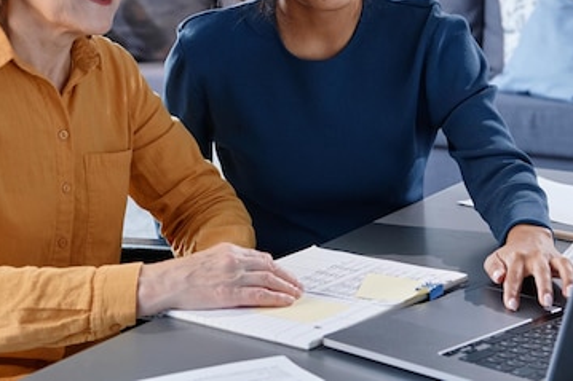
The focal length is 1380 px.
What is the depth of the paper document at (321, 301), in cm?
158.4
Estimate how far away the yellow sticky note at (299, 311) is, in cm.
153.3
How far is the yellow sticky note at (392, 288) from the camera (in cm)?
160.8
